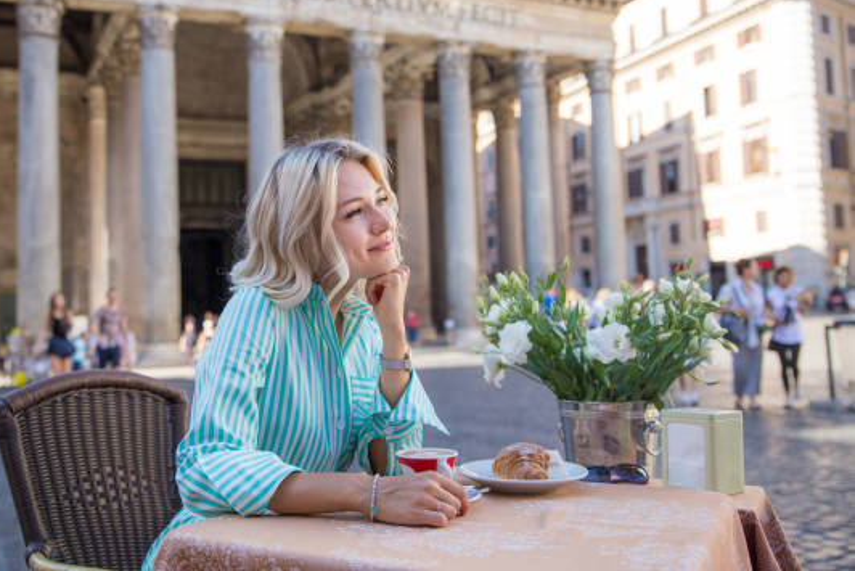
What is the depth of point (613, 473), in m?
2.139
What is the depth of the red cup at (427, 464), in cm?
185.1
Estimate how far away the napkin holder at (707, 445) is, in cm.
208.8
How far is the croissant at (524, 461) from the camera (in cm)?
196.5
